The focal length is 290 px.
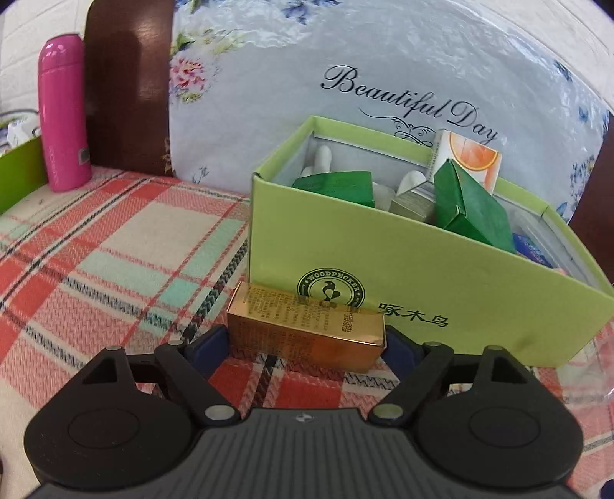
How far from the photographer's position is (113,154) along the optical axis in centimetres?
29.3

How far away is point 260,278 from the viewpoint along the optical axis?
153 mm

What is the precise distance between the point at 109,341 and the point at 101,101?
0.305m

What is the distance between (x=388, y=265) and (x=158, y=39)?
306 mm

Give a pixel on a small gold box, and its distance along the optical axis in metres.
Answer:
(305, 332), 0.136 metres

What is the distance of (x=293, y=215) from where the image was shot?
124mm

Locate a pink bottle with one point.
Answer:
[63,111]

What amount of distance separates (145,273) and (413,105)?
0.257 metres

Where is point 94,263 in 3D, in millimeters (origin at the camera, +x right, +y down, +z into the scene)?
(-156, 3, 172)

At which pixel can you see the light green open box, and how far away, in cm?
(384, 265), 13.1 cm

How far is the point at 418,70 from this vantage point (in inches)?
7.55

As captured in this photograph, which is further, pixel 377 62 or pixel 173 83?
pixel 173 83

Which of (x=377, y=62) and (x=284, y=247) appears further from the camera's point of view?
(x=377, y=62)

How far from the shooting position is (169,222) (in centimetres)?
22.6

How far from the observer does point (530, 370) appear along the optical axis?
163 mm

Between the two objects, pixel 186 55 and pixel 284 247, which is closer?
pixel 284 247

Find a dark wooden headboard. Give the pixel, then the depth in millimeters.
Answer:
(127,85), 234 millimeters

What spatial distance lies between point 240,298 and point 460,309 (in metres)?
0.120

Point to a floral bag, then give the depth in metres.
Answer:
(384, 77), 0.203 metres

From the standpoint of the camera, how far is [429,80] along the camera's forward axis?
7.67 inches

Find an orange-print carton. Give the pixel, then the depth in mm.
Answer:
[472, 157], 208 mm

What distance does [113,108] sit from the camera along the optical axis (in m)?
0.254

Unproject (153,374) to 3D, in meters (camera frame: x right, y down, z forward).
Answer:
(-0.053, 0.041, 0.086)
